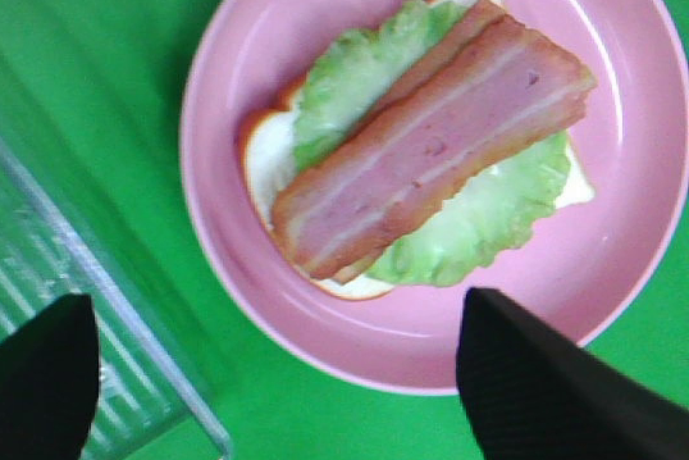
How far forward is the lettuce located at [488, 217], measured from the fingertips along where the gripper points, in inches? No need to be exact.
Depth-wise, along the approach, the lettuce located at [488, 217] lies in front of the fingers by 5 inches.
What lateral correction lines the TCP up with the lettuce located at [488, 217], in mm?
The left/right gap between the gripper fingers and the lettuce located at [488, 217] measures 90 millimetres to the right.
